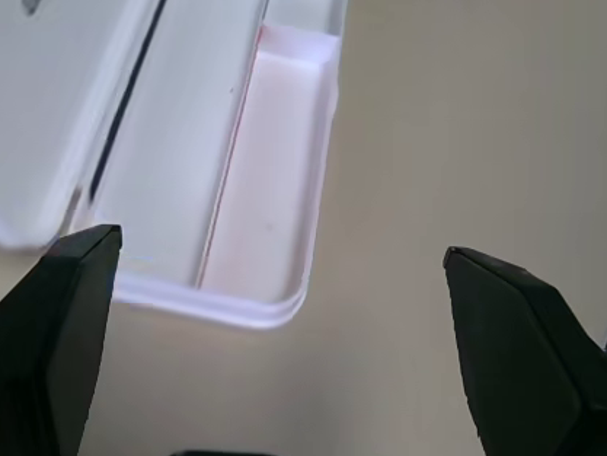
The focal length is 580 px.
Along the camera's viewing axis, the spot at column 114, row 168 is 220 millimeters out.
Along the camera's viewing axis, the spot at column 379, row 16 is 297 millimeters out.
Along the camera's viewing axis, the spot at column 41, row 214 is 184 millimeters out.
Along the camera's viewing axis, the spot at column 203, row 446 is 179 millimeters out.
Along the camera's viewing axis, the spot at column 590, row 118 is 281 millimeters out.
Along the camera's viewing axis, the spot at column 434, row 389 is 202 millimeters out.
